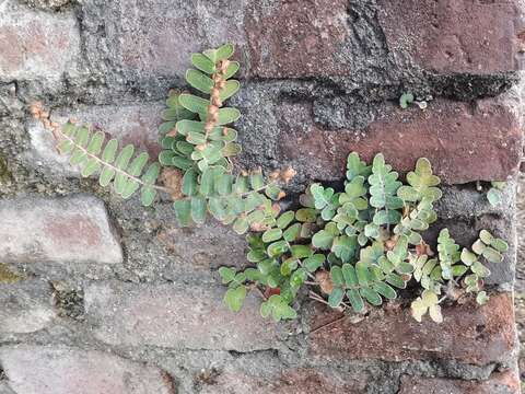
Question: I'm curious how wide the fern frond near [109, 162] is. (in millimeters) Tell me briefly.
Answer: Something like 41 mm.

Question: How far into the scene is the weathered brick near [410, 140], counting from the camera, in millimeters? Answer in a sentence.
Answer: Its depth is about 894 mm.

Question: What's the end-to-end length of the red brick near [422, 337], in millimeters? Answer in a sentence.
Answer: I'd guess 200 mm.

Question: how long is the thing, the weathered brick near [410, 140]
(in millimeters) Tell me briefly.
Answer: close to 216 mm

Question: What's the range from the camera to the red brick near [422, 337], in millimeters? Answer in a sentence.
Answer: I'd say 968 mm.

